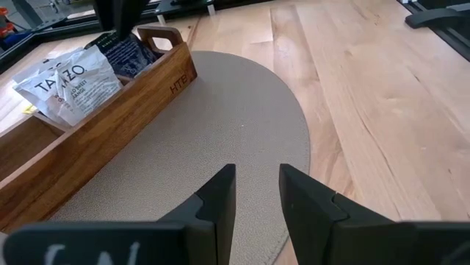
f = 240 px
Query: If the end effector should aim straight at the dark blue tea packet, what in-plane move is needed, in cm?
Result: left by 14.1 and up by 4.7
Query: In a straight line, how far is the wooden box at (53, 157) from the fingertips, in cm? Leave out the unit.
Result: 17.5
Query: How far forward must the end effector still travel before its fingertips come level with the dark blue tea packet, in cm? Leave out the unit.
Result: 20.4
